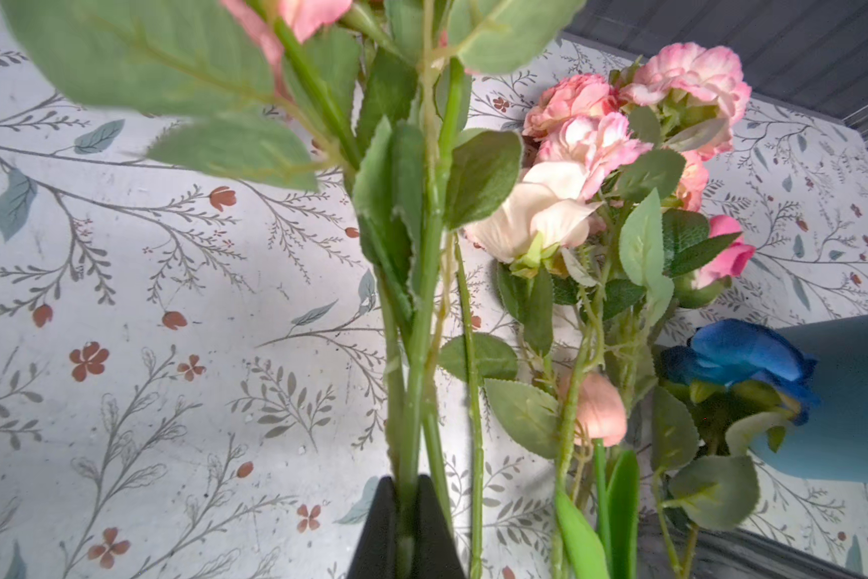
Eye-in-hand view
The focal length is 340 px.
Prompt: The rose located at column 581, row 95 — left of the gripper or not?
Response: No

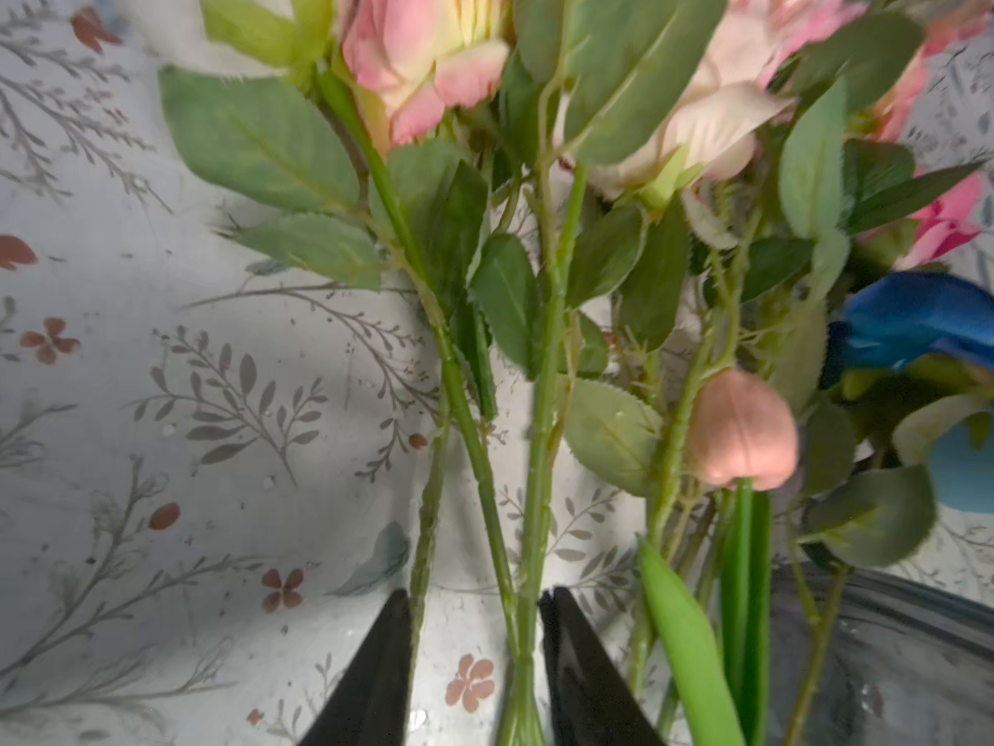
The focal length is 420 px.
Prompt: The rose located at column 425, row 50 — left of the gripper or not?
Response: Yes

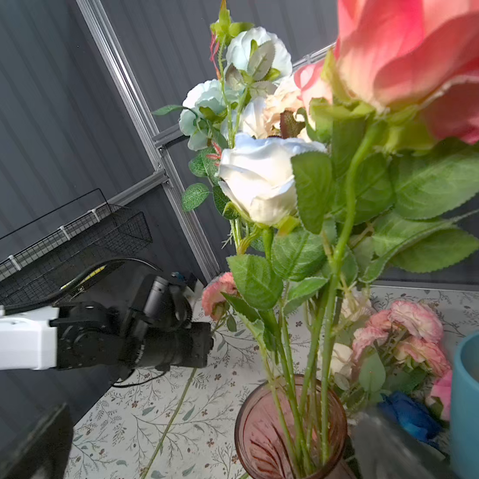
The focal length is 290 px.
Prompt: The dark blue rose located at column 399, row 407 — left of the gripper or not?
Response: No

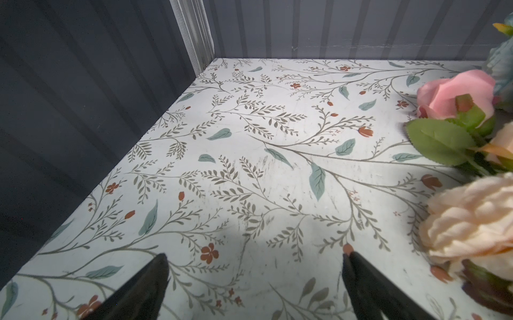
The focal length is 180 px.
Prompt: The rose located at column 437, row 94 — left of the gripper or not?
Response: No

